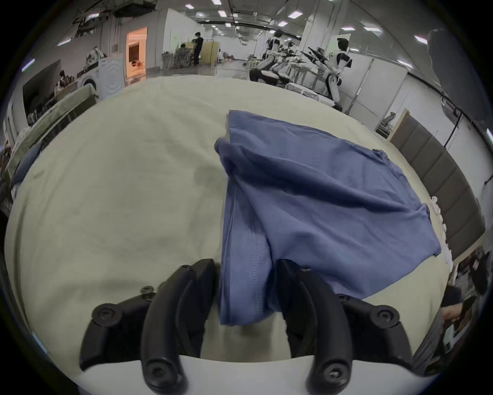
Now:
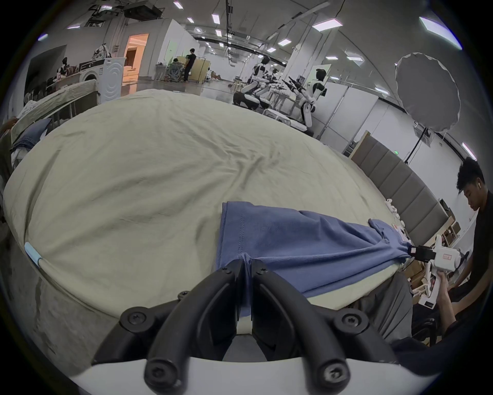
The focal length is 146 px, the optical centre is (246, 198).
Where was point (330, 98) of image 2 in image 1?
[354, 70]
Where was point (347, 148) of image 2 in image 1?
[379, 126]
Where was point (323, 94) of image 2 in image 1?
[348, 65]
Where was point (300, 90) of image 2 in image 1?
[323, 61]
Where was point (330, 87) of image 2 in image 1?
[354, 58]
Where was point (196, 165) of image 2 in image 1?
[152, 240]
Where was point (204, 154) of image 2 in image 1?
[176, 195]
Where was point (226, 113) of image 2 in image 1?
[237, 90]
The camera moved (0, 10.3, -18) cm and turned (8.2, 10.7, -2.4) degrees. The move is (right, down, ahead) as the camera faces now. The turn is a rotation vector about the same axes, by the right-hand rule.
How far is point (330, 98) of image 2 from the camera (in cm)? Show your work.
In image 1: (354, 70)
Lens distortion: too large to triangulate
Estimated depth: about 286.4 cm
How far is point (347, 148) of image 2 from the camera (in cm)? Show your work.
In image 1: (379, 126)
Lens distortion: too large to triangulate
Estimated depth: about 243.6 cm
